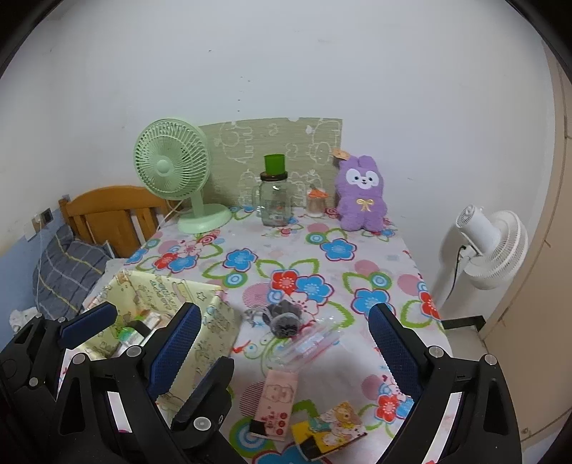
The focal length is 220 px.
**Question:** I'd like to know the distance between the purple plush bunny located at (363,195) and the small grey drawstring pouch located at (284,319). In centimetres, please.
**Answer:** 38.9cm.

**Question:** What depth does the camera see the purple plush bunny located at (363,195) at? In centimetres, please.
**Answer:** 52.9cm.

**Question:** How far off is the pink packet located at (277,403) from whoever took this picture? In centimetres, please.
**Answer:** 21.0cm.

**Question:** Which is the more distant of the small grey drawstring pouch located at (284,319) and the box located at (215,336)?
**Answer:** The small grey drawstring pouch.

